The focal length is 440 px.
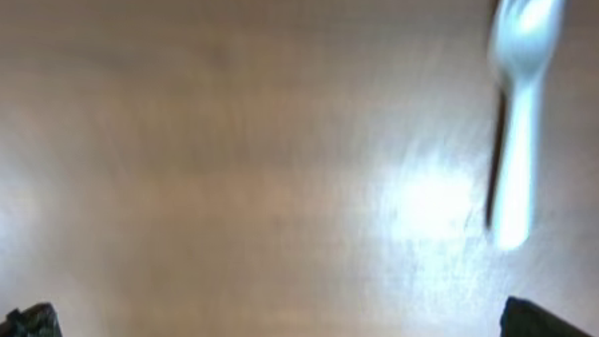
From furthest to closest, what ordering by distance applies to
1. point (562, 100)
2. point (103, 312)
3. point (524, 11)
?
1. point (103, 312)
2. point (562, 100)
3. point (524, 11)

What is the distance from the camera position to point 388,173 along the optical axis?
0.243m

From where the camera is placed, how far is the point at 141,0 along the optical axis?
198mm

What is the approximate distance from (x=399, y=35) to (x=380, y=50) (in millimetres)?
10

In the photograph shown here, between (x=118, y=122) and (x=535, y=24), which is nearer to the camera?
(x=535, y=24)

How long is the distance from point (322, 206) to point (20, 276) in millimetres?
222

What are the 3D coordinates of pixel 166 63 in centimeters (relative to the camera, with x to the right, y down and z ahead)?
(-6.7, -5.3, 21.3)

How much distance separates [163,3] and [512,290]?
0.268 metres

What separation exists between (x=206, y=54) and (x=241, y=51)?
0.69 inches

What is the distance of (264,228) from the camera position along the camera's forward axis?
26.5 centimetres

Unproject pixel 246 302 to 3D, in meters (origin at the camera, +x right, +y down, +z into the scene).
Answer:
(-0.037, 0.093, 0.299)

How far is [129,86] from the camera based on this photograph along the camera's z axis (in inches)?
8.66

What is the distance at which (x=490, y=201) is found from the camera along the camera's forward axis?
251 millimetres

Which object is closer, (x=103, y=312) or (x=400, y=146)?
(x=400, y=146)

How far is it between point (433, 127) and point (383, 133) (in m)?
0.026

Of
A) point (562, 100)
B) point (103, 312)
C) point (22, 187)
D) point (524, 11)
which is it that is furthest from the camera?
point (103, 312)

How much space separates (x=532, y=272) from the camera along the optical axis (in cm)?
27.8

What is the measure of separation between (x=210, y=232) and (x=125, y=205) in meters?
0.055

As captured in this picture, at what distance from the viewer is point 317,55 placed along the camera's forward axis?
0.210m

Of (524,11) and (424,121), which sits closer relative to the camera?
(524,11)

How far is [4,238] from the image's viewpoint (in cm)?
27.6

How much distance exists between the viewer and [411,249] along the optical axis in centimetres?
27.1

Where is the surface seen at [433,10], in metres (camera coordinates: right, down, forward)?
(0.060, -0.071, 0.199)
